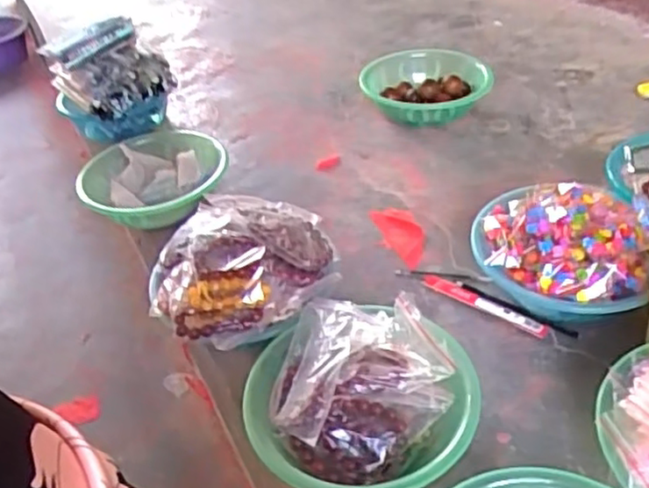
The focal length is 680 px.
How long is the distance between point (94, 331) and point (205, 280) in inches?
20.37

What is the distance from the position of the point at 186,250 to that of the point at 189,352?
0.307 m

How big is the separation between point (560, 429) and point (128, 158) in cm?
85.8

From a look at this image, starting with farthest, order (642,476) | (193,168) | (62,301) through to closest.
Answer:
(62,301) > (193,168) > (642,476)

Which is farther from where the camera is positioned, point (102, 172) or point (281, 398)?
point (102, 172)

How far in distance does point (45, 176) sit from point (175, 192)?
772 millimetres

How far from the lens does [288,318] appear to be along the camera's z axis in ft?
2.685

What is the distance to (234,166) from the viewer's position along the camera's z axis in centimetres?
124.7

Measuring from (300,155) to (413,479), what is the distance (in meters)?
0.741

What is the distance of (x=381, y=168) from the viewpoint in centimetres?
120.2

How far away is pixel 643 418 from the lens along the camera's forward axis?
59.8 centimetres

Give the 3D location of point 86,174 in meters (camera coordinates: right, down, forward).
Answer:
(-0.401, -0.118, 1.146)

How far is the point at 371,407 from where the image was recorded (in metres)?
0.707

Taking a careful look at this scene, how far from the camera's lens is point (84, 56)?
1.312 m

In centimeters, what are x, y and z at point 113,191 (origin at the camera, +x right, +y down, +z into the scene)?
(-36.3, -9.0, 116.9)

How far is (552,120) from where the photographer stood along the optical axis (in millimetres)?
1228

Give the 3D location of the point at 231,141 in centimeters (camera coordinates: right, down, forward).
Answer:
(-18.4, -20.3, 135.1)

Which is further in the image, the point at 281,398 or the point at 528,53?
the point at 528,53

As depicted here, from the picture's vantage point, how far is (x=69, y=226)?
154.4cm

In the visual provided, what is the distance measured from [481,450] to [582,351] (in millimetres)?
187

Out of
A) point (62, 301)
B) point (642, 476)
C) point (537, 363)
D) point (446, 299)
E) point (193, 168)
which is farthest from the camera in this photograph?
point (62, 301)

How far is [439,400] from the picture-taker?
2.334 feet

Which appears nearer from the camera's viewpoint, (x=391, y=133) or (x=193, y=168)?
(x=193, y=168)
